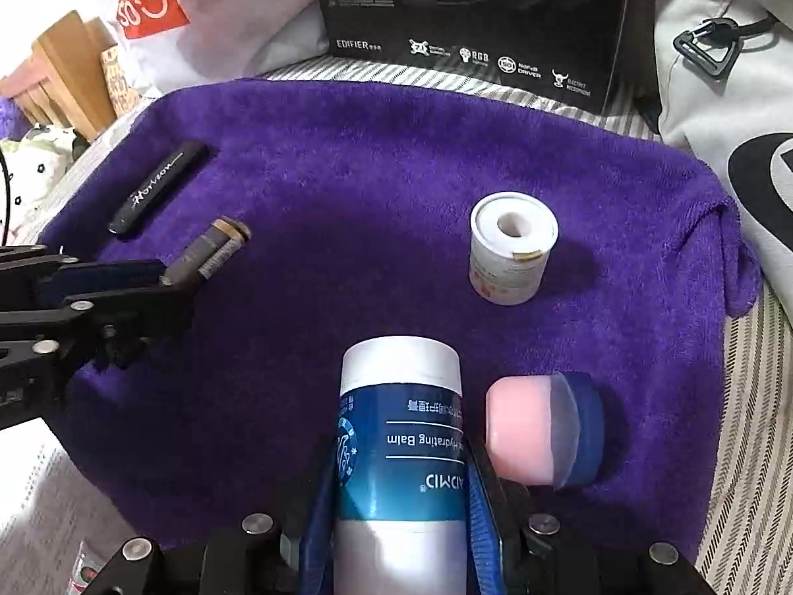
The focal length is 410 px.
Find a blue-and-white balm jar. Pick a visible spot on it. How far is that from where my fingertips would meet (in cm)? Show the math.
Where the fingertips would meet: at (404, 455), depth ≈ 12.9 cm
Blue-and-white balm jar: at (401, 542), depth ≈ 8.8 cm
Ahead = object depth - fingertip depth = 8.8 - 12.9 = -4.1 cm
Right of the fingertips ≈ -0.1 cm
Down from the fingertips ≈ 1.1 cm
Straight-line distance = sqrt(ahead^2 + right^2 + down^2) = sqrt((-4.1)^2 + (-0.1)^2 + 1.1^2) = 4.2 cm
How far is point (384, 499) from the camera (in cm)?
9.2
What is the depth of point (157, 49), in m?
0.212
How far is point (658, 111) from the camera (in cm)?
19.2
